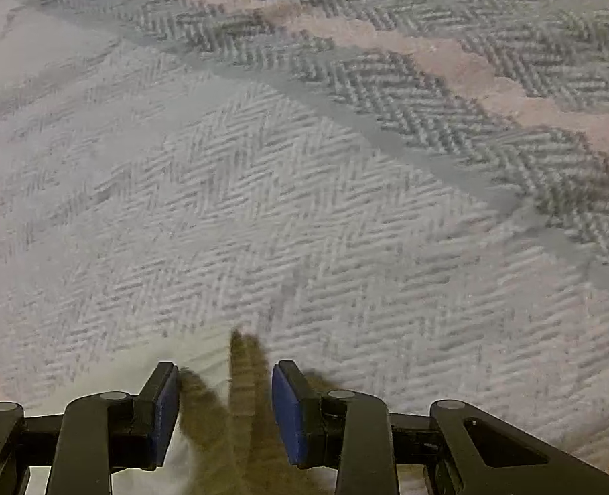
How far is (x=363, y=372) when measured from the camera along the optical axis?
168 millimetres

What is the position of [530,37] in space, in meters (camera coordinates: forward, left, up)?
(0.210, -0.113, 0.098)

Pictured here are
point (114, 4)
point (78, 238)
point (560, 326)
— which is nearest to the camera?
point (560, 326)

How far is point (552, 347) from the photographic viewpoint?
0.506 feet

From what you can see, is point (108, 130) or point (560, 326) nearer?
point (560, 326)

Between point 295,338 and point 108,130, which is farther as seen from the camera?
point 108,130

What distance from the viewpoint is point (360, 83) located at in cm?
22.4

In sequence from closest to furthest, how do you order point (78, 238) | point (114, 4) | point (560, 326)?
point (560, 326) → point (78, 238) → point (114, 4)

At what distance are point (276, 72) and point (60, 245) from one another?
0.141 meters

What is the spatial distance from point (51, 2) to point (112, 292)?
301 millimetres

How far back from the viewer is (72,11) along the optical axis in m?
0.334

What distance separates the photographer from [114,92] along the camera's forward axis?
0.273 m

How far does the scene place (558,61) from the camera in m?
0.201

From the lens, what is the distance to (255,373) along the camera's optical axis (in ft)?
0.523

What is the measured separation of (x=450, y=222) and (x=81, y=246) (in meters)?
0.170

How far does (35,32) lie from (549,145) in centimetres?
37.5

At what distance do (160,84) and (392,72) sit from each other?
12.9cm

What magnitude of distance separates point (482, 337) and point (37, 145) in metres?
0.267

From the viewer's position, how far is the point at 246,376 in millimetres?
157

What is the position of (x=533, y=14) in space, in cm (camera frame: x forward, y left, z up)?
(21.6, -12.0, 11.4)

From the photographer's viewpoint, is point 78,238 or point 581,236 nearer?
point 581,236

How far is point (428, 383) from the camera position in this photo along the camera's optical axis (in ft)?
0.527

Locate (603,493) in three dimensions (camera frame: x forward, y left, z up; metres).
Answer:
(0.058, -0.046, -0.035)
